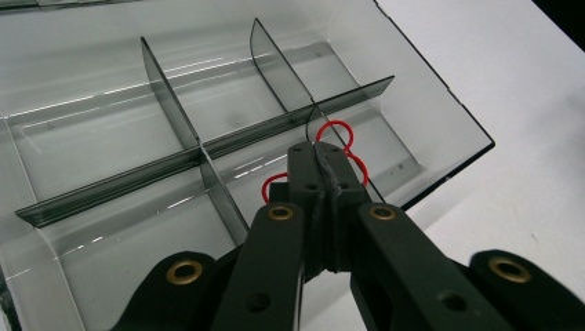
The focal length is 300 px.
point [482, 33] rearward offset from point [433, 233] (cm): 11.6
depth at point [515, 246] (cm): 17.8
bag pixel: bag not visible
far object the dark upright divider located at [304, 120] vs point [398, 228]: dark upright divider located at [304, 120]
